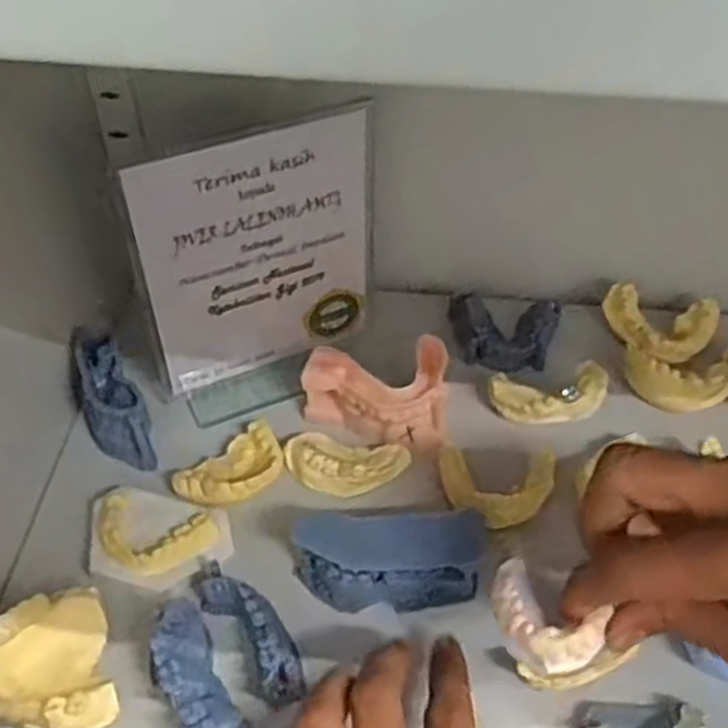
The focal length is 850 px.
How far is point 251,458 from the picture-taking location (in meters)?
0.486

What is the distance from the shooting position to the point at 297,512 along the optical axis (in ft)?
1.538

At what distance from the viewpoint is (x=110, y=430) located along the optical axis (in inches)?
19.24

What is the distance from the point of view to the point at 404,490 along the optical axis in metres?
0.483

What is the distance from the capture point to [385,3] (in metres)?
0.101

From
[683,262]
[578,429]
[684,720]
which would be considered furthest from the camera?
[683,262]

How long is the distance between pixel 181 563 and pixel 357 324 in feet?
0.624

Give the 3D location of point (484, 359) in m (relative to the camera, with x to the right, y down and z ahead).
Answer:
(0.078, -0.003, 0.547)

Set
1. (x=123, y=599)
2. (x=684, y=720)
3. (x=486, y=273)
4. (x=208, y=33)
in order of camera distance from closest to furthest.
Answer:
(x=208, y=33)
(x=684, y=720)
(x=123, y=599)
(x=486, y=273)

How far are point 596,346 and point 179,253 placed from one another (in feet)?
0.909

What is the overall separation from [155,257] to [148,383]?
10.6 centimetres

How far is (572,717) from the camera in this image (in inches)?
15.55

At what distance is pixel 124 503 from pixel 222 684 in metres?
0.110

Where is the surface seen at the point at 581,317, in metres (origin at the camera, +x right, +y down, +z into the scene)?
(0.145, -0.031, 0.568)

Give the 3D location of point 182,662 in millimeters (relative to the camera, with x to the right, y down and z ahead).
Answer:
(-84, 138, 393)

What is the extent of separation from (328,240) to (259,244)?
4.1 cm

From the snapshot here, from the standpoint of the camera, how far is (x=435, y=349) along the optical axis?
50.3 cm

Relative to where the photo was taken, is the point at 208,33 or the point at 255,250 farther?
the point at 255,250

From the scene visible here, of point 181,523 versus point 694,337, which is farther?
point 694,337

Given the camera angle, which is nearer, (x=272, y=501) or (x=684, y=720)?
(x=684, y=720)

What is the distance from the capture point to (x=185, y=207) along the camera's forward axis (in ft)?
1.425

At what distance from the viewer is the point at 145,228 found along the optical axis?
1.414 ft

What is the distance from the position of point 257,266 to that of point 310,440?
103 mm
